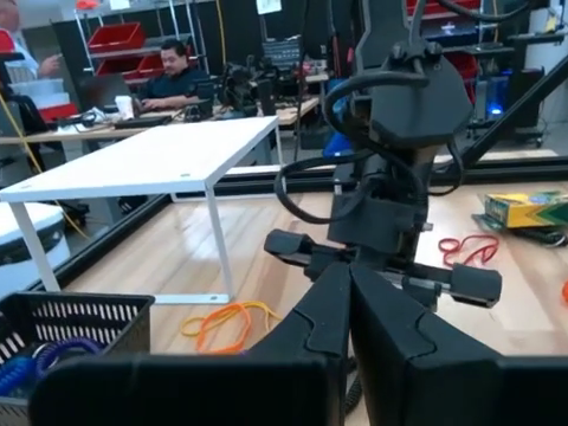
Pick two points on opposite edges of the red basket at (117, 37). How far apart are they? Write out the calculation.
Real size: about 49.5 cm
Opposite edges: (88, 40), (145, 34)
Apparent size = sqrt((145 - 88)^2 + (40 - 34)^2) = 57 px
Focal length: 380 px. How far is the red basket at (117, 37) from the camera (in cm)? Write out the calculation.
Distance from the camera = focal length * real size / apparent size = 380 * 49.5 / 57 = 330.0 cm
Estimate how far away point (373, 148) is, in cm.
25.8
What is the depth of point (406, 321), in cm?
7.0
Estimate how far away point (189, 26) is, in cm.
318.7
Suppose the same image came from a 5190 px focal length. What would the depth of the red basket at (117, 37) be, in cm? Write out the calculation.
Distance from the camera = focal length * real size / apparent size = 5190 * 49.5 / 57 = 4507.1 cm
